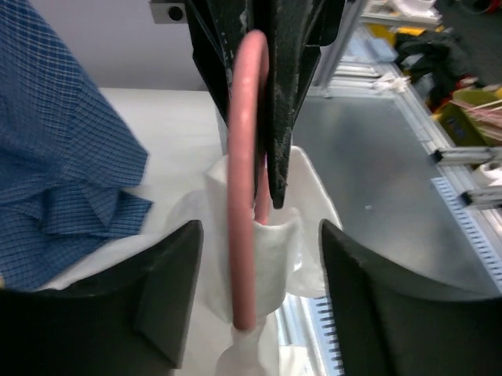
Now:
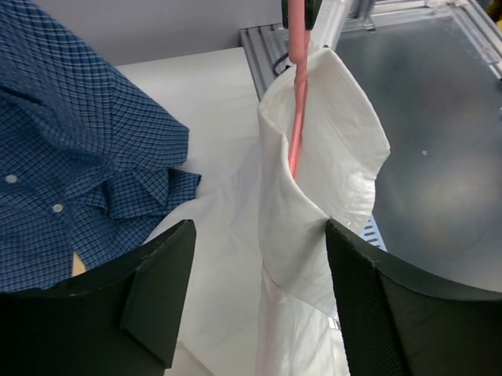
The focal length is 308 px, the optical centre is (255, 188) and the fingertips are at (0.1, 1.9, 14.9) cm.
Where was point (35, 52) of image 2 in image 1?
[6, 35]
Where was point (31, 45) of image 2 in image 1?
[4, 27]
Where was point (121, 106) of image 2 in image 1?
[83, 109]
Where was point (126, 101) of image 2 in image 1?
[89, 106]
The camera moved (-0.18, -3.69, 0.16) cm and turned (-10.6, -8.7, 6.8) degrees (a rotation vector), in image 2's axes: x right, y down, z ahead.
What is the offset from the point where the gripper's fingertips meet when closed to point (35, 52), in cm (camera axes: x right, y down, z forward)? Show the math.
Match in image 1: (6, 35)
Lens distortion: small
Corrected for the turn = (6, 35) rotated by (10.6, 8.7, -6.8) degrees = (37, 8)
Parallax in y = 8 − 52 = -44 px
Pixels from centre = 8 − 188 = -180 px
Depth = (focal length × move down − pixels from centre × move ahead) / parallax = (308 × (-3.69) − (-180) × 0.16) / (-44) = (-1136.52 − (-28.8)) / (-44) = -1107.72 / (-44) = 25.2 cm
Right of the camera ≈ -18.2 cm
Down from the camera ≈ -11.3 cm
Offset = (right, down, depth) − fingertips = (-18.2, -11.3, 25.2) − (0.1, 1.9, 14.9) = (-18.3, -13.2, 10.3) cm
Between the fingers? no
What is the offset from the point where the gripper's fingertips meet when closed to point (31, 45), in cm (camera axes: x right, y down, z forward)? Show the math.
Match in image 1: (4, 27)
Lens distortion: small
Corrected for the turn = (4, 27) rotated by (10.6, 8.7, -6.8) degrees = (33, 0)
Parallax in y = 0 − 45 = -45 px
Pixels from centre = 0 − 188 = -188 px
Depth = (focal length × move down − pixels from centre × move ahead) / parallax = (308 × (-3.69) − (-188) × 0.16) / (-45) = (-1136.52 − (-30.08)) / (-45) = -1106.44 / (-45) = 24.6 cm
Right of the camera ≈ -18.1 cm
Down from the camera ≈ -11.6 cm
Offset = (right, down, depth) − fingertips = (-18.1, -11.6, 24.6) − (0.1, 1.9, 14.9) = (-18.2, -13.5, 9.7) cm
Between the fingers? no
